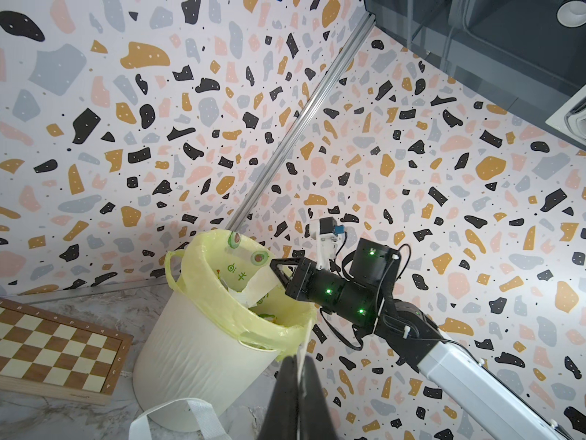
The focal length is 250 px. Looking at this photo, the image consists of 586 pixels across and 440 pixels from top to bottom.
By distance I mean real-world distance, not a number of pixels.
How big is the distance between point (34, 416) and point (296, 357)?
515mm

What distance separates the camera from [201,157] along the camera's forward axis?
2.002ft

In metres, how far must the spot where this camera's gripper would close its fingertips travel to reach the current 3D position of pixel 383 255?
0.29

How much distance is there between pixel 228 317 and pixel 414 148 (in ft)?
2.02

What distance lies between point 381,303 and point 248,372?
0.849 feet

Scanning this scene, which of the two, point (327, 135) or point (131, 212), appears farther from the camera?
point (327, 135)

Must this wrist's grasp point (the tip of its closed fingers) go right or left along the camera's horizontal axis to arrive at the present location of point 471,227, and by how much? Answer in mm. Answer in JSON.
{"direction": "right", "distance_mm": 449}

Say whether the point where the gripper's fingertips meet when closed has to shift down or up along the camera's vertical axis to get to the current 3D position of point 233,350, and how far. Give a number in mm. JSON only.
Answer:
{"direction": "down", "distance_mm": 143}

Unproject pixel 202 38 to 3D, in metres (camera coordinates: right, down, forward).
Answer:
(-0.162, -0.303, 0.458)

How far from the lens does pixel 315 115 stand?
783mm

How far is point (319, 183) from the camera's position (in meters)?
0.77

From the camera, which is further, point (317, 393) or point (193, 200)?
point (193, 200)

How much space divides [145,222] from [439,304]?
758mm

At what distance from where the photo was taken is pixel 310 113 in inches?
30.48

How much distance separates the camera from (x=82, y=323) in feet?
1.55

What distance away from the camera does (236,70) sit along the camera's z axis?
541 millimetres

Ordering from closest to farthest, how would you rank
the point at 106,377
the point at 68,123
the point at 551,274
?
the point at 68,123 → the point at 106,377 → the point at 551,274

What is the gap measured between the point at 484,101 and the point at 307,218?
54.7 cm

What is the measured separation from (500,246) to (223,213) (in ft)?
2.50

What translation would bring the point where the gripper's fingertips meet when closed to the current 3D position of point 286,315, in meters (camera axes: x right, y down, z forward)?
(-0.017, 0.150, 0.463)

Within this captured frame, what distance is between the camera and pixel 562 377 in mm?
504

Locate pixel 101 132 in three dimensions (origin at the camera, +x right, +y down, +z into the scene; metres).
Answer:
(-0.323, -0.138, 0.431)

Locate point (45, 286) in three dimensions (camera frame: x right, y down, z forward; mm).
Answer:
(-508, 128, 518)

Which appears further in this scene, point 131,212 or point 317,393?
point 131,212

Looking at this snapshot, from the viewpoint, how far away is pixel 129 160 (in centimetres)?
49.4

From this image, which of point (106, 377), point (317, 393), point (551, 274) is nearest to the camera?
point (317, 393)

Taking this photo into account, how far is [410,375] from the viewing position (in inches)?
24.24
